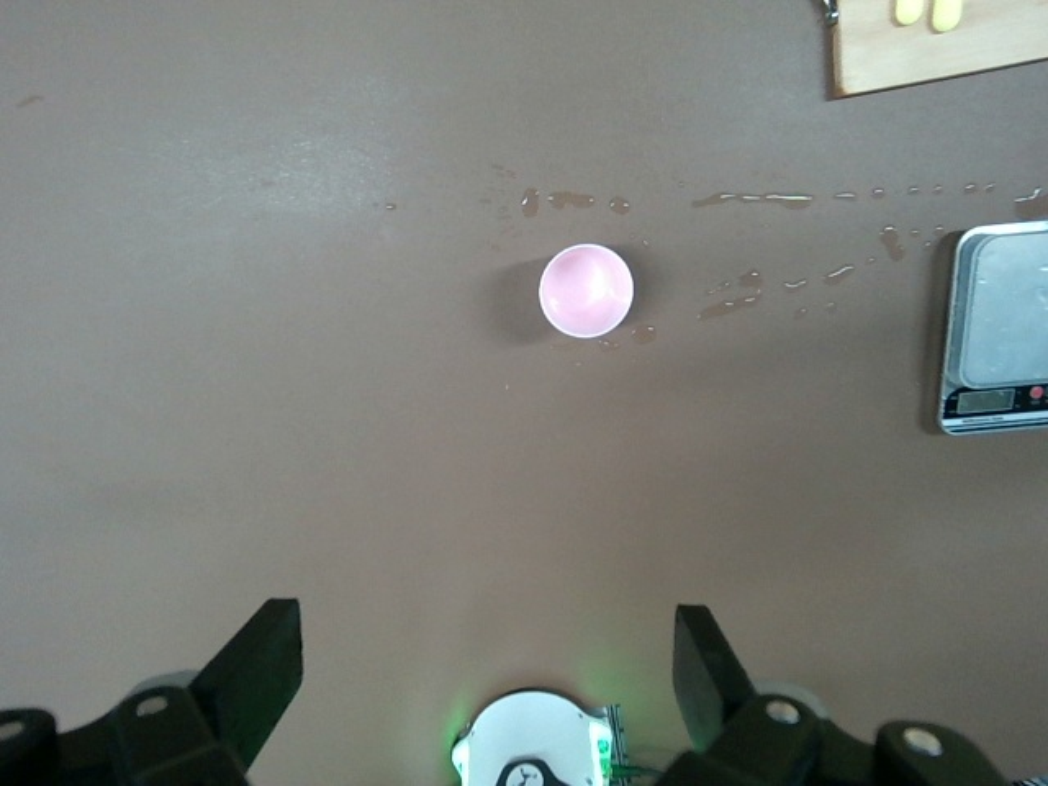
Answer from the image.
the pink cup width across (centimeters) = 8.2
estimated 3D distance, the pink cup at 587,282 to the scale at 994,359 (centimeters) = 39.6
